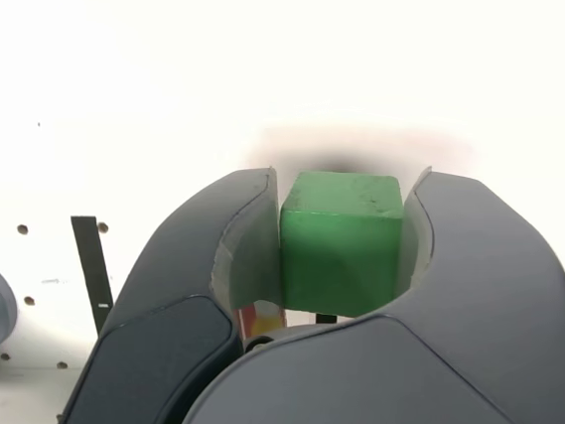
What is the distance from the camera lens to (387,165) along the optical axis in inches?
11.01

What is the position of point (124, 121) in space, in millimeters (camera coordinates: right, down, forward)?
(-110, -63, 267)

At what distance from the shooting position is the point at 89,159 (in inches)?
10.88

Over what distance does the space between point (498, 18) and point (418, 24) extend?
50 millimetres

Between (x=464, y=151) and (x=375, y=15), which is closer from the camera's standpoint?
(x=375, y=15)

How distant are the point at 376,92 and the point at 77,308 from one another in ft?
0.964

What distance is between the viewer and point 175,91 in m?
0.260

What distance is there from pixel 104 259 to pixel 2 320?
10.7 cm

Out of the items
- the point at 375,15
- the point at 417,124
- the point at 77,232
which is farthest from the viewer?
the point at 77,232

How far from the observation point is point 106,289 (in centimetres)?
31.7

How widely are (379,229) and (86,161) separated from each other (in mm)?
237

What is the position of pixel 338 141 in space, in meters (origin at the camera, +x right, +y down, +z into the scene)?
(0.039, -0.050, 0.273)

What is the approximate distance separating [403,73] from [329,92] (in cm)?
5.0

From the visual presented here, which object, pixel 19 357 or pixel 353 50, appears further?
pixel 19 357

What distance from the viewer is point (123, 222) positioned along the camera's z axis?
0.967 feet

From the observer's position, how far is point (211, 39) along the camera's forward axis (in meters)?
0.248

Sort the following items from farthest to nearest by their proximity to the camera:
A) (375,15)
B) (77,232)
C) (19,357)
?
(19,357)
(77,232)
(375,15)

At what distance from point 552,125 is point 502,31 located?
0.075 metres

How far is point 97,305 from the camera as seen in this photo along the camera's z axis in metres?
0.322

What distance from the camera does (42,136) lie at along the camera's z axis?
270mm

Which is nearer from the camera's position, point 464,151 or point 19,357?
point 464,151

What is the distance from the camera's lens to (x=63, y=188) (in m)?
0.284

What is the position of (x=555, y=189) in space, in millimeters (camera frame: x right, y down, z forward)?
(200, -17, 286)
